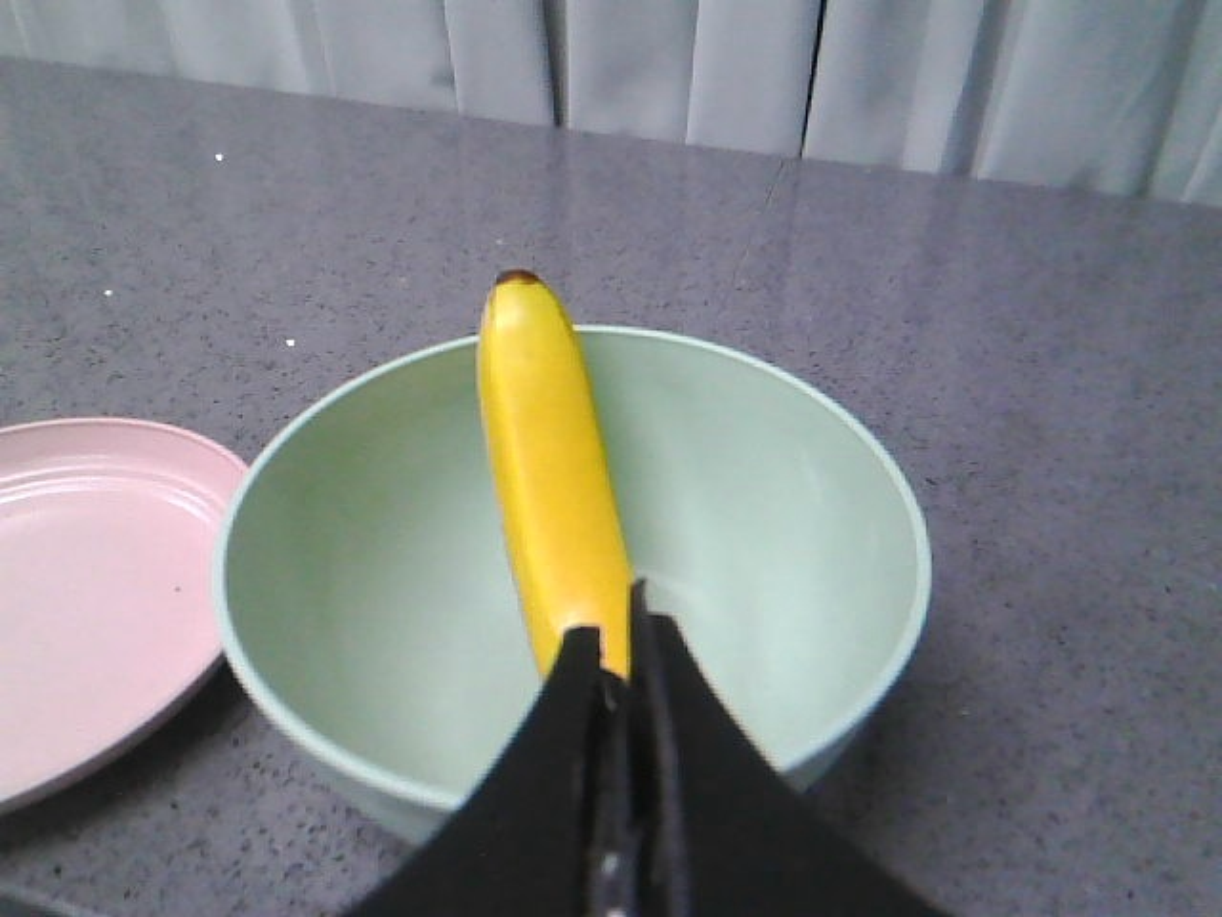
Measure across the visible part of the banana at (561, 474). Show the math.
Real span ≈ 3.6 cm
Endpoints: (498, 489), (606, 465)
Span in pixels = sqrt((606 - 498)^2 + (489 - 465)^2) = 111 px
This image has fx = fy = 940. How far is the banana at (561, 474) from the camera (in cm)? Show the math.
Distance = focal length * real span / span in pixels = 940 * 3.6 / 111 = 30.5 cm
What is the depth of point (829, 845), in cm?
6.9
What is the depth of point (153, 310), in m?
0.541
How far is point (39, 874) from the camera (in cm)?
28.3
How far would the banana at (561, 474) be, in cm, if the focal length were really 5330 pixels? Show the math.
Distance = focal length * real span / span in pixels = 5330 * 3.6 / 111 = 172.9 cm
